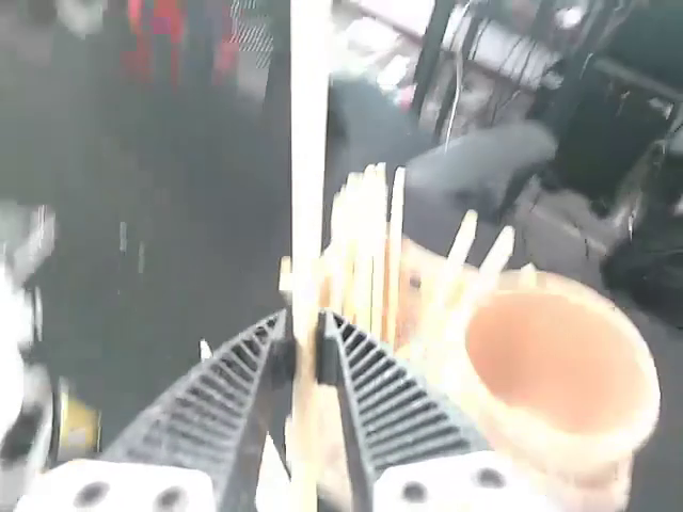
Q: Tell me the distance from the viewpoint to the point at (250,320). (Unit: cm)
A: 37.0 centimetres
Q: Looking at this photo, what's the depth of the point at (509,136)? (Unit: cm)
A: 68.3 centimetres
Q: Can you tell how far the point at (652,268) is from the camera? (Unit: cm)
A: 120.7 centimetres
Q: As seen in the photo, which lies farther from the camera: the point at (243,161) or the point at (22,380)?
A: the point at (243,161)
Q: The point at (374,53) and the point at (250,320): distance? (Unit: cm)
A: 188.0 centimetres
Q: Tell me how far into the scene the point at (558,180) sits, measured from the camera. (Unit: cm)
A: 172.0 centimetres
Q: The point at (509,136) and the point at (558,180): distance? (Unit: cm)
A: 117.4 centimetres
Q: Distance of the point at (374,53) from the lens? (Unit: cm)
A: 202.1 centimetres
